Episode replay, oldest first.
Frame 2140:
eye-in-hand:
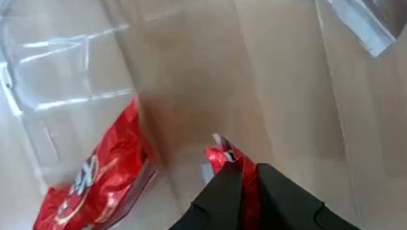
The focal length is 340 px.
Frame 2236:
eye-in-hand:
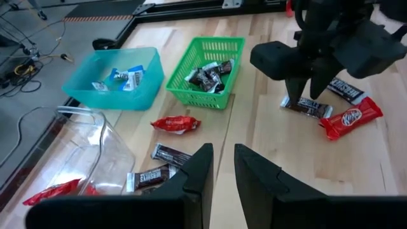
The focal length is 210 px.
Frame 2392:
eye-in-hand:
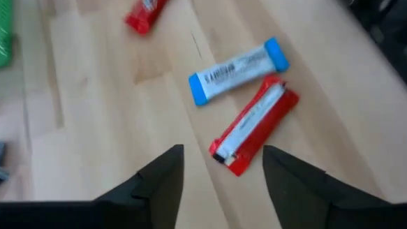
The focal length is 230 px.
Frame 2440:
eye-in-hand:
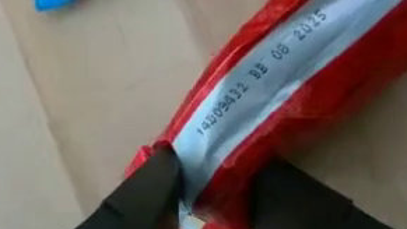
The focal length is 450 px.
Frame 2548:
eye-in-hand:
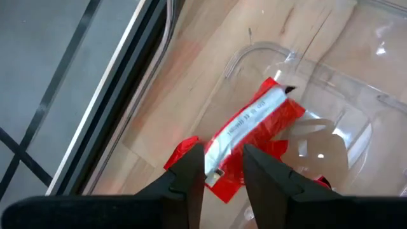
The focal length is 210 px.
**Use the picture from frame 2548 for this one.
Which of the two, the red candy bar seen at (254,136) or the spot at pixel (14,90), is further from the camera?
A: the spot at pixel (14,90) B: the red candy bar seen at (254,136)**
A

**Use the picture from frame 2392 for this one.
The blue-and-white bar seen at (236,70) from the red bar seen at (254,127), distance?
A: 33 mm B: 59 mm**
B

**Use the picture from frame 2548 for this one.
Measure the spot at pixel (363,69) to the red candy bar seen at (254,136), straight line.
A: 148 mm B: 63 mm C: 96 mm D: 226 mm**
C

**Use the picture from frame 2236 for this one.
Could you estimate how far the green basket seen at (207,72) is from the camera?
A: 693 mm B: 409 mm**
B

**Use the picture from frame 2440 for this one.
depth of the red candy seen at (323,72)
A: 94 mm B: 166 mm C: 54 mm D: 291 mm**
A

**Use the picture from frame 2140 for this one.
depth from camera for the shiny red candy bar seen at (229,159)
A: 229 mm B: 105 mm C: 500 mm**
B

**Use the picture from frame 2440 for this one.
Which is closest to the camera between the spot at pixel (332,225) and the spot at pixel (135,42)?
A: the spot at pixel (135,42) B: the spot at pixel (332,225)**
B

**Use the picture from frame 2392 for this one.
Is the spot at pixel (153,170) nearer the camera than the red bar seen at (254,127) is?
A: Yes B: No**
A

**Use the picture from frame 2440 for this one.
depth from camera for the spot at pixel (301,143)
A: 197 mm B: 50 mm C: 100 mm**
C

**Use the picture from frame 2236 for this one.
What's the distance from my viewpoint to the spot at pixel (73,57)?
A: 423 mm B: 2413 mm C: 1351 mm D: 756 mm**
B

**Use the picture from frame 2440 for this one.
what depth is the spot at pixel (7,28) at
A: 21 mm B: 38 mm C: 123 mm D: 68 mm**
C

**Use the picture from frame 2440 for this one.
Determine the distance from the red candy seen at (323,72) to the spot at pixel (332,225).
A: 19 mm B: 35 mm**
B

